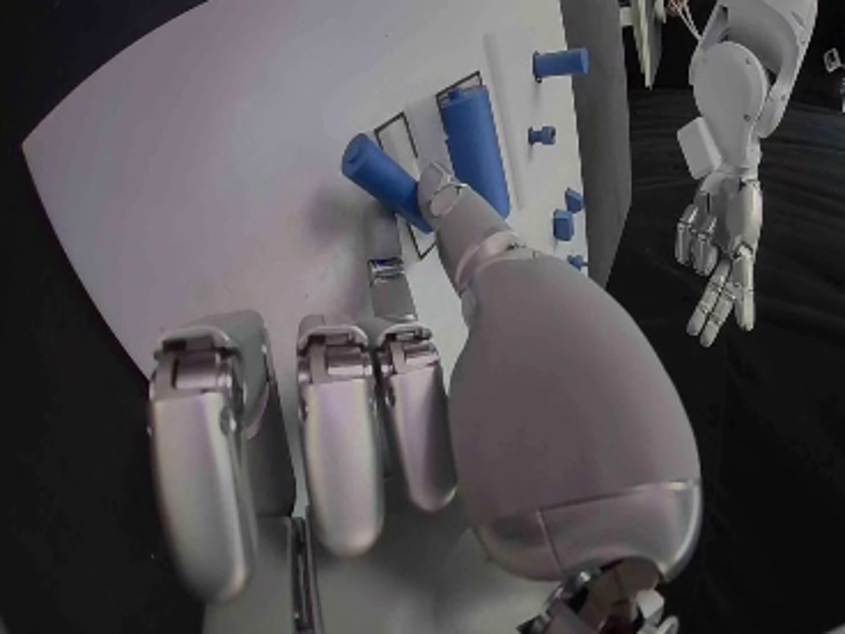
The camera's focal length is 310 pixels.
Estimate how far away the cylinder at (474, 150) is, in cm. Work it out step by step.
Actual size: about 2.6 cm
Opposite edges: (450, 155), (500, 145)
Size in pixels = sqrt((500 - 450)^2 + (155 - 145)^2) = 51 px
Depth = focal length * actual size / size in pixels = 310 * 2.6 / 51 = 15.8 cm
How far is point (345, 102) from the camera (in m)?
0.120
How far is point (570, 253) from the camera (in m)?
0.348
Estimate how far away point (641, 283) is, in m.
0.915
